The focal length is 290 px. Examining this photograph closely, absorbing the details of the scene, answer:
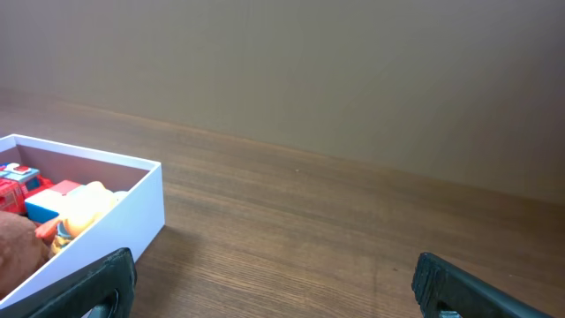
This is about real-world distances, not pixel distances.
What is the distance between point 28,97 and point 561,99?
43.77 inches

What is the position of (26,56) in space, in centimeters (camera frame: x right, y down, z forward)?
(-61.2, -24.4, 68.4)

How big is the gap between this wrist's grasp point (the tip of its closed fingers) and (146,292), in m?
0.25

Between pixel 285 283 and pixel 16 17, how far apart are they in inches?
32.45

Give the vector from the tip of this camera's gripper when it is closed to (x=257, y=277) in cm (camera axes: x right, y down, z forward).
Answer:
(-2.5, 9.7, 22.0)

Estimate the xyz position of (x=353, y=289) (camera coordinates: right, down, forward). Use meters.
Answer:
(0.083, 0.147, 0.320)

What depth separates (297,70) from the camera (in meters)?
0.57

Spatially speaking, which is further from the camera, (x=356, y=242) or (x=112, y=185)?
(x=356, y=242)

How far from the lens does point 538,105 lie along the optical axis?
1.660 ft

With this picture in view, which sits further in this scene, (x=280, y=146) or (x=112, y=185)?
(x=280, y=146)

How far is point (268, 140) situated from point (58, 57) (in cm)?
53.3

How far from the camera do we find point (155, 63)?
621 mm

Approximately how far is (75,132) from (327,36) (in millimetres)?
521

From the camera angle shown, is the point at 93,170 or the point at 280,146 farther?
the point at 280,146

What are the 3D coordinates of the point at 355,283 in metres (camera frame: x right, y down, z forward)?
(0.086, 0.144, 0.327)

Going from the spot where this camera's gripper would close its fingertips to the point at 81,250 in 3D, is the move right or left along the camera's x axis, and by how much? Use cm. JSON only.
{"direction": "left", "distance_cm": 15.3}

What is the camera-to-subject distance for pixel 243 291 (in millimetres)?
297

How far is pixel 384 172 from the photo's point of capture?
1.930 feet

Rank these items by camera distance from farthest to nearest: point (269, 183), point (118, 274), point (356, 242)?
1. point (269, 183)
2. point (356, 242)
3. point (118, 274)

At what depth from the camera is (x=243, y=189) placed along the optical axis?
0.47 metres

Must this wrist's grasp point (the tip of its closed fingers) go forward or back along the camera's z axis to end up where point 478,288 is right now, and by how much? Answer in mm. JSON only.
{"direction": "back", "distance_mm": 27}

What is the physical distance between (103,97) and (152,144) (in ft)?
0.82

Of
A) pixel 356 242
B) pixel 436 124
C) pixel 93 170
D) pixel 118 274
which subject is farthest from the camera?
pixel 436 124

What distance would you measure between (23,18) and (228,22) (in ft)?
1.60

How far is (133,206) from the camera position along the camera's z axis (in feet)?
0.93

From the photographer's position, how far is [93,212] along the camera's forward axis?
26.4 centimetres

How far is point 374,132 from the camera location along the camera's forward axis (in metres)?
0.59
